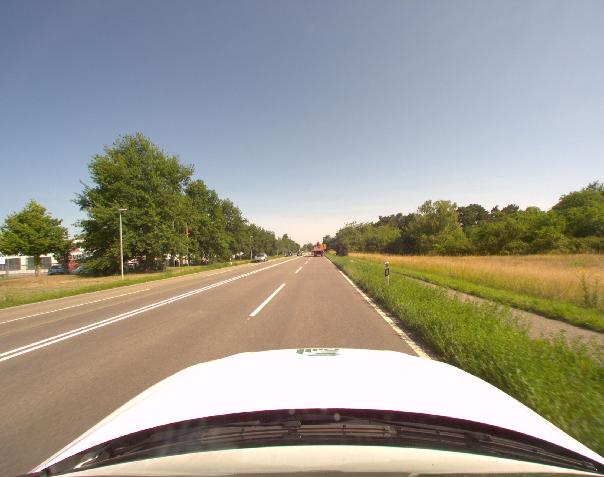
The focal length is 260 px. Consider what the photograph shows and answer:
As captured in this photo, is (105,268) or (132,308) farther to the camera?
(105,268)

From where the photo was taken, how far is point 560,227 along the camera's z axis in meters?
30.2

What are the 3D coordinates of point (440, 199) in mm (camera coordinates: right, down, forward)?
(26732, -7278, 49413)

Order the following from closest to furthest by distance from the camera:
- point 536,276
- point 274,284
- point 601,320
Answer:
1. point 601,320
2. point 536,276
3. point 274,284

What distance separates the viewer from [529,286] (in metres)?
7.54

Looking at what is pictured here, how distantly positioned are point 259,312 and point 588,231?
44236 mm

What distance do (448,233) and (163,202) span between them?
1746 inches

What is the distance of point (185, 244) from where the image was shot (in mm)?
30516

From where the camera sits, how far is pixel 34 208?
1037 inches

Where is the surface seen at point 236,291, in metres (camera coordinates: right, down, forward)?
(-2.51, 2.03, 10.17)

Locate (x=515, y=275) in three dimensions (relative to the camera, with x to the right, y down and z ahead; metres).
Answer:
(7.02, 1.18, 8.23)

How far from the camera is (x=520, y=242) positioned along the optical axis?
110 ft

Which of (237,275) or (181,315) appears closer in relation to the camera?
(181,315)

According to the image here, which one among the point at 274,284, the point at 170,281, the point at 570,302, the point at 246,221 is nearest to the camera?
the point at 570,302

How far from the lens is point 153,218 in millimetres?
28675

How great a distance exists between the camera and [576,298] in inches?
238

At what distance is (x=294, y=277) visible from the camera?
14933mm

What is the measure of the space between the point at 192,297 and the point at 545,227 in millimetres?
40184

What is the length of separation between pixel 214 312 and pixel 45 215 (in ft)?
103

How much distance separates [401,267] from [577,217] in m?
31.2

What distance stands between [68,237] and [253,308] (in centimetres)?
3114

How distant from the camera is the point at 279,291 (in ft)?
32.8

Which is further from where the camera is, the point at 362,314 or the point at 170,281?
the point at 170,281
